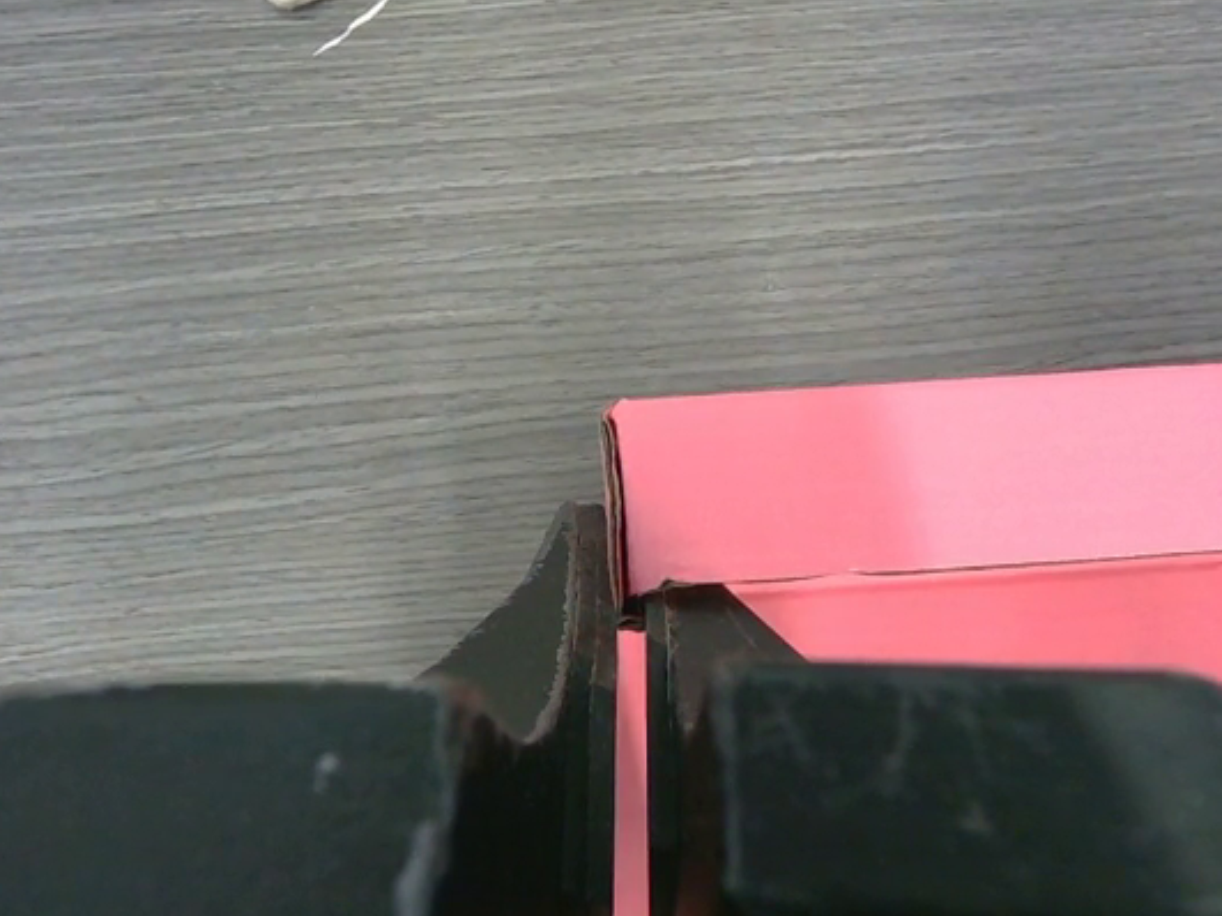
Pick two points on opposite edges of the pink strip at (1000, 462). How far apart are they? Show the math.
Real span ≈ 2.3 cm
Edge pixels: (995, 378), (1008, 564)
Span in the image = √((1008 − 995)² + (564 − 378)²) = 186 px
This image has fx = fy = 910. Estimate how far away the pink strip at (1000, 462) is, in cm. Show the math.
Depth = focal length × real span / span in the image = 910 × 2.3 / 186 = 11.3 cm
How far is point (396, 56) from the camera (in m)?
0.20
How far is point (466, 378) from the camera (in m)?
0.19
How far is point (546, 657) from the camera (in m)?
0.09
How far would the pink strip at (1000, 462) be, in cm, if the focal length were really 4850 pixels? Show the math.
Depth = focal length × real span / span in the image = 4850 × 2.3 / 186 = 60.0 cm
